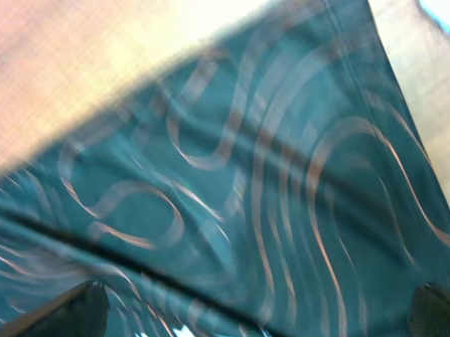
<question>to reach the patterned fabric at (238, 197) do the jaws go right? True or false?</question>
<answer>False</answer>
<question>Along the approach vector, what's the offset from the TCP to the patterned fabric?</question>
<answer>That'd be 10.6 centimeters.</answer>
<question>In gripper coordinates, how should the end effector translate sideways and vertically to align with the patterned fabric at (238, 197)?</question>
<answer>The gripper should go 1.3 centimeters to the left and 2.2 centimeters down.</answer>
